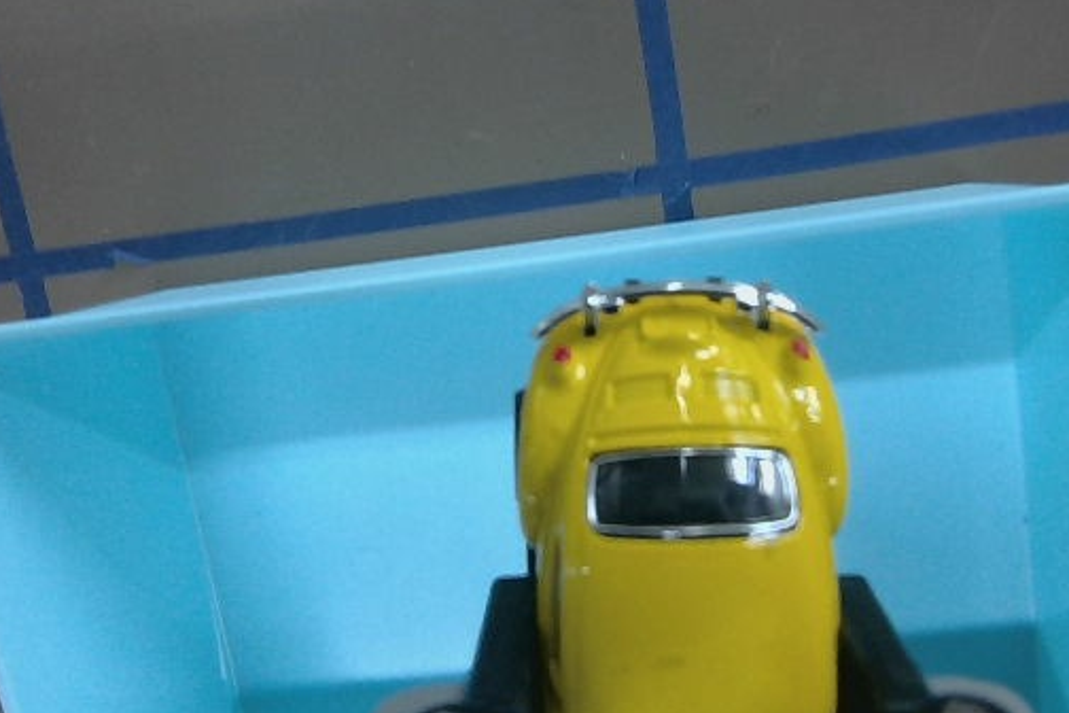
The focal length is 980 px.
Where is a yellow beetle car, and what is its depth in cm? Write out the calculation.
Location: (681, 484)
Endpoints: (524, 533), (832, 533)
Size in pixels = 832 - 524 = 308 px
Real size ≈ 4.4 cm
Depth = focal length · real size / size in pixels = 980 · 4.4 / 308 = 14.0 cm
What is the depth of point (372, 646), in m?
0.37
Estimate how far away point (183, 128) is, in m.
0.34
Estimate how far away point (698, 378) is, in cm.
13.8
